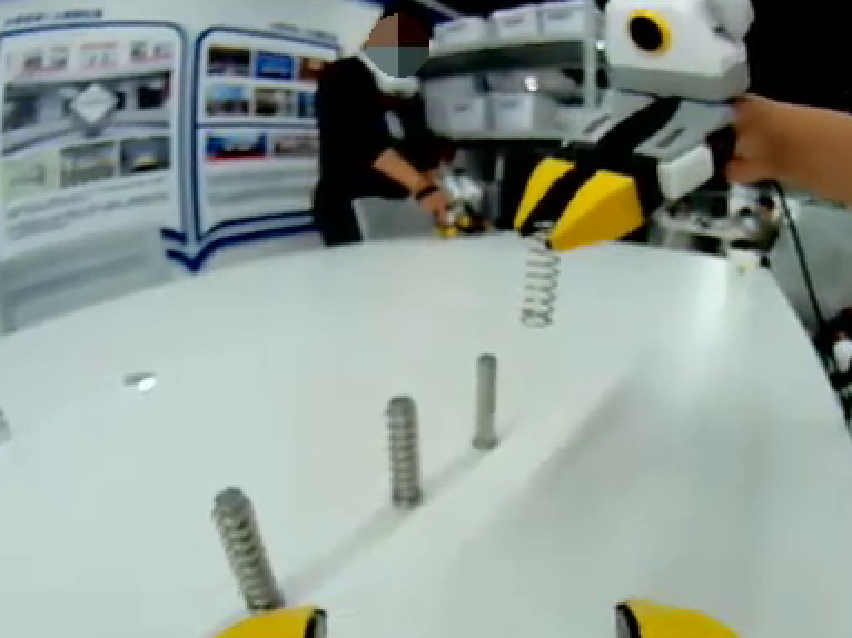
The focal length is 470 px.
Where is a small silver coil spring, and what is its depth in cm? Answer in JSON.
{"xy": [539, 276], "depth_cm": 22.0}
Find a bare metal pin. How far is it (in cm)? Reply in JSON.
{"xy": [486, 410], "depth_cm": 28.3}
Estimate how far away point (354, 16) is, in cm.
214.6
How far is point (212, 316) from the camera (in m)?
0.60
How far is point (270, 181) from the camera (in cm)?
213.6
